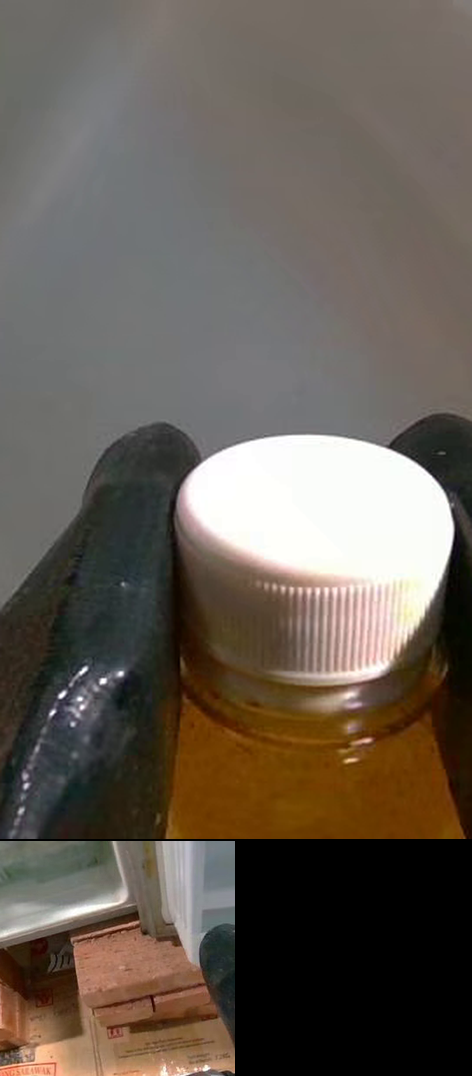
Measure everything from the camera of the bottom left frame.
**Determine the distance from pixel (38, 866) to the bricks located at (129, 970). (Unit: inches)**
8.5in

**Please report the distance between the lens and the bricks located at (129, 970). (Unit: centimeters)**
52.4cm

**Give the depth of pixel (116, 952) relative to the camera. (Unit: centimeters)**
54.0cm

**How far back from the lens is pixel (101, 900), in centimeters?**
52.4cm

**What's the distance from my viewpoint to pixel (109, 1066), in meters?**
0.661m

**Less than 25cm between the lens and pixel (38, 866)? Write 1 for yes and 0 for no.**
0

